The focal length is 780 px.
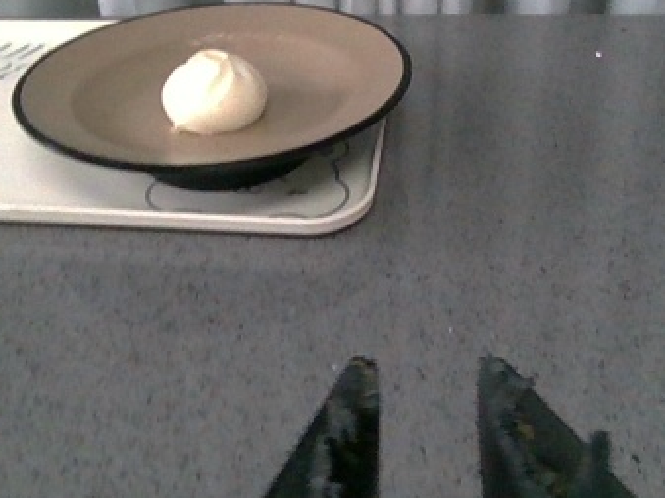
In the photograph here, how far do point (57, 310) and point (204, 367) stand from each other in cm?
8.4

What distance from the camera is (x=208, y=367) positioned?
0.325m

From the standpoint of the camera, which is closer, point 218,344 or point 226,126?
point 218,344

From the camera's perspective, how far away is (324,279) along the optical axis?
1.214ft

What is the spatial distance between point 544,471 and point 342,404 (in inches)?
0.87

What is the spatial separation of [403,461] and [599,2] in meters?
0.675

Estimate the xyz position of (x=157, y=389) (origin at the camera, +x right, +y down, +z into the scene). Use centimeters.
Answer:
(-7.0, 5.6, 31.7)

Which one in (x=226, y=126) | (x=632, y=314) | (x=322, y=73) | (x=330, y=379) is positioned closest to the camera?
(x=330, y=379)

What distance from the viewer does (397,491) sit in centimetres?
7.4

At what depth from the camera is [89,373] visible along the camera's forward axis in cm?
32.6

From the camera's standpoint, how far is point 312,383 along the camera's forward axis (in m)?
0.315

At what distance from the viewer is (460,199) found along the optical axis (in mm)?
425

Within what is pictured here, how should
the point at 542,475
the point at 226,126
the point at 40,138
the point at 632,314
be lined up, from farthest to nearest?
the point at 226,126, the point at 40,138, the point at 632,314, the point at 542,475

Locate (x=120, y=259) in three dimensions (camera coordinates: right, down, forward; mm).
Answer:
(-105, 5, 392)

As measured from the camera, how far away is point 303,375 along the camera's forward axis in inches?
12.56

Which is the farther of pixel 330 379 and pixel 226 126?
pixel 226 126

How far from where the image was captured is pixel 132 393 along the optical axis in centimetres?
31.6

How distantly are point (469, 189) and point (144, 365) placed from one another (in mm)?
203

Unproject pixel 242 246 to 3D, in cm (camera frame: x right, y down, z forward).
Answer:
(-4.5, -0.2, 39.7)

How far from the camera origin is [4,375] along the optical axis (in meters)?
0.327

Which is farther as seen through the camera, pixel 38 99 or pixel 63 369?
pixel 38 99

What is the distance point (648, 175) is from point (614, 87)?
124 millimetres

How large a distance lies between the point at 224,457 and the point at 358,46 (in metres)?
0.293
